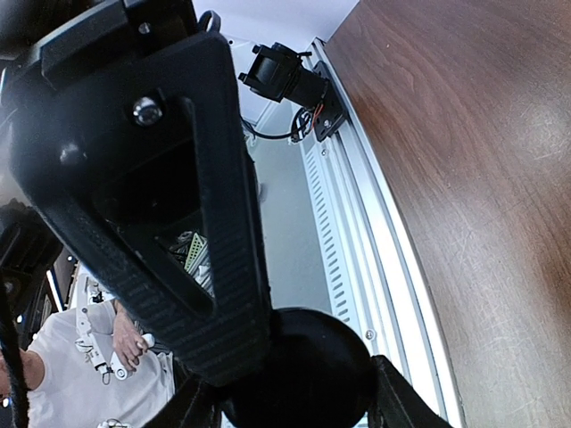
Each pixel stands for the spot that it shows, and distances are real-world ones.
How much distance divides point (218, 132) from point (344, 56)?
509 mm

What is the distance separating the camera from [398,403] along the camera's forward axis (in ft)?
0.20

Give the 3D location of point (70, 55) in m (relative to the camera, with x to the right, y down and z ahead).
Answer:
(-0.050, -0.036, 0.050)

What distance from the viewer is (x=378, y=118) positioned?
14.54 inches

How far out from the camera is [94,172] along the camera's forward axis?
2.28 inches

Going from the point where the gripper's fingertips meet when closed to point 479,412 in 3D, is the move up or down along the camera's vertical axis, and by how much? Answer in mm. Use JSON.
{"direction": "down", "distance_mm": 100}

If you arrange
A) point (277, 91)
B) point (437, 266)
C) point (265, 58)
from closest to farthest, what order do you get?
1. point (437, 266)
2. point (265, 58)
3. point (277, 91)

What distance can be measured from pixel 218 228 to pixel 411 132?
310 millimetres

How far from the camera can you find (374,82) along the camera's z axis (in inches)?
15.57

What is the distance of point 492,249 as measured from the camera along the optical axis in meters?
0.20

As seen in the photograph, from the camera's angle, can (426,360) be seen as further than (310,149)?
No

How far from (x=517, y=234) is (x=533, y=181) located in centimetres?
4.5

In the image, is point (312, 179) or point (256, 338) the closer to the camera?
point (256, 338)

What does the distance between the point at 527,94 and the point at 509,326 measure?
19.5 centimetres

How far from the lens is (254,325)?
2.37 inches

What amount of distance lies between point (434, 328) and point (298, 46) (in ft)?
2.07

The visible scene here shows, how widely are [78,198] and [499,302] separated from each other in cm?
25.6

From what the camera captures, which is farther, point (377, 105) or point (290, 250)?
point (290, 250)

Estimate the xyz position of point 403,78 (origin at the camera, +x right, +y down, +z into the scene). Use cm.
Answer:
(14.6, -17.2, 34.3)

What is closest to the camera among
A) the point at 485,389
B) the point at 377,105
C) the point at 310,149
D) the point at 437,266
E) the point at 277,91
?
the point at 485,389

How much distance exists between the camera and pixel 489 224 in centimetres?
21.2

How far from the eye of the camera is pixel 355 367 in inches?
3.05

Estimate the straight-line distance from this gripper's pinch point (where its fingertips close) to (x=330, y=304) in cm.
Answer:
27.4

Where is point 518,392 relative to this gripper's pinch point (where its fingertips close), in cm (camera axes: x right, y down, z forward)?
(16.3, 7.5, 5.4)

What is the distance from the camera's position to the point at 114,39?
0.179ft

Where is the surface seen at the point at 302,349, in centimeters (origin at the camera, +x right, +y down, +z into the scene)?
(0.3, 3.8, 7.7)

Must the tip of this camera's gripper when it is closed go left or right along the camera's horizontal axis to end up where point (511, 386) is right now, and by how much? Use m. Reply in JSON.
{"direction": "right", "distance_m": 0.160}
